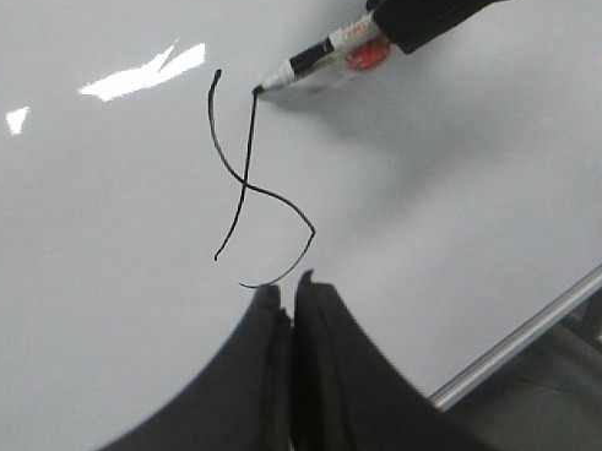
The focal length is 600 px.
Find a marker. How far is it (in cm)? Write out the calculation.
Location: (348, 37)
Endpoints: (265, 77), (377, 26)
Apparent size = √((377 - 265)² + (77 - 26)²) = 123 px
True size ≈ 7.7 cm
Distance = focal length · true size / apparent size = 600 · 7.7 / 123 = 37.6 cm
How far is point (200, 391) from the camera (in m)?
0.078
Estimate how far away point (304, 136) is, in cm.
39.4
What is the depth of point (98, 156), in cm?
33.7
